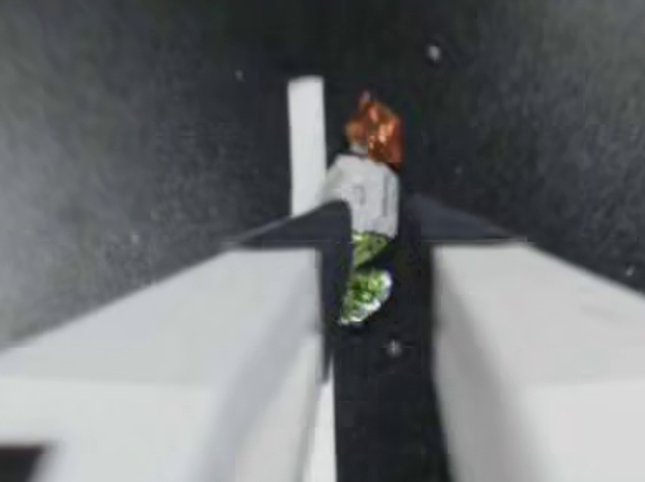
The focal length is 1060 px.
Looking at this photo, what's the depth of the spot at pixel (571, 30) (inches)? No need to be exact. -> 12
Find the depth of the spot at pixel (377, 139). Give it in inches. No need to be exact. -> 12
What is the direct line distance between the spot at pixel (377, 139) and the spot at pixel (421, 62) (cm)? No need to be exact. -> 3
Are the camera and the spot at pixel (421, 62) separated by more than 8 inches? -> yes
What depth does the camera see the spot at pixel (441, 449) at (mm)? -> 276
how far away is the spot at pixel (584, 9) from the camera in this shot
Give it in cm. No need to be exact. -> 31
